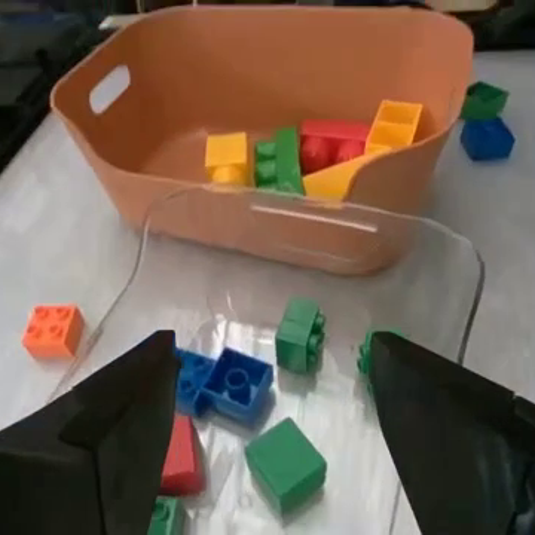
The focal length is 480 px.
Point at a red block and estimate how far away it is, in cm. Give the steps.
Location: (183, 474)
Endpoints: (182, 415), (182, 494)
Size in the image = 494 - 415 = 79 px
Physical size ≈ 4.2 cm
Depth = focal length * physical size / size in the image = 480 * 4.2 / 79 = 25.5 cm
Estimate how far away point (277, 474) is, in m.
0.234
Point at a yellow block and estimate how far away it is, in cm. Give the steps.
Location: (226, 146)
Endpoints: (205, 159), (247, 159)
Size in the image = 247 - 205 = 42 px
Physical size ≈ 3.3 cm
Depth = focal length * physical size / size in the image = 480 * 3.3 / 42 = 37.7 cm
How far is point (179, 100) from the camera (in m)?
0.476
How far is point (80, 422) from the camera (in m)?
0.064
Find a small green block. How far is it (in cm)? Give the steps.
Location: (286, 459)
Endpoints: (263, 435), (308, 497)
Size in the image = sqrt((308 - 263)^2 + (497 - 435)^2) = 77 px
Physical size ≈ 4.0 cm
Depth = focal length * physical size / size in the image = 480 * 4.0 / 77 = 24.9 cm
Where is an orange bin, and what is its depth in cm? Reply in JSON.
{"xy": [205, 72], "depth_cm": 45.6}
